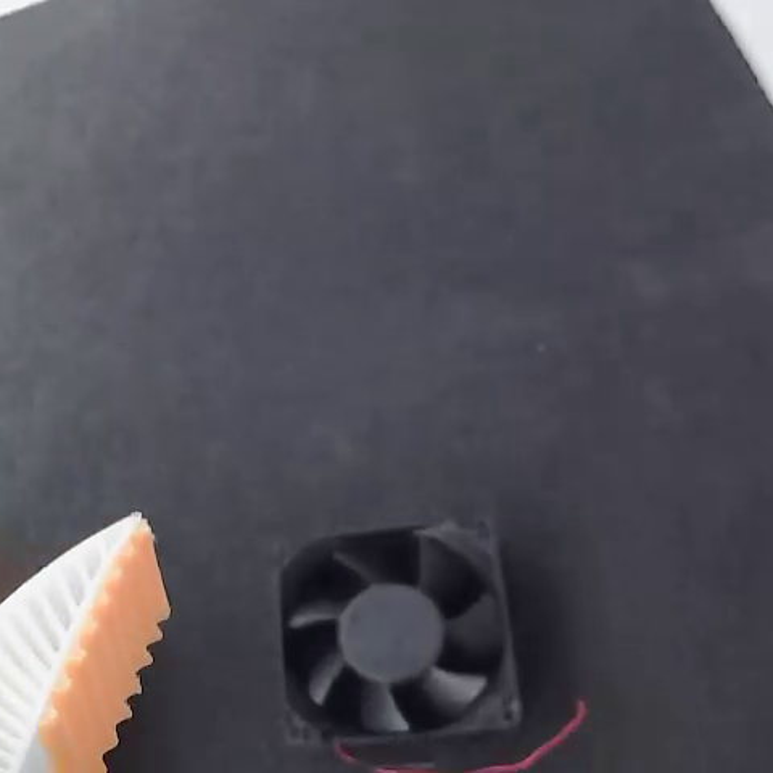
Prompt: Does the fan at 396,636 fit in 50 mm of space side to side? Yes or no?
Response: No

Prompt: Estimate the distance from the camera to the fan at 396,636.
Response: The fan at 396,636 sits 332 mm from the camera.

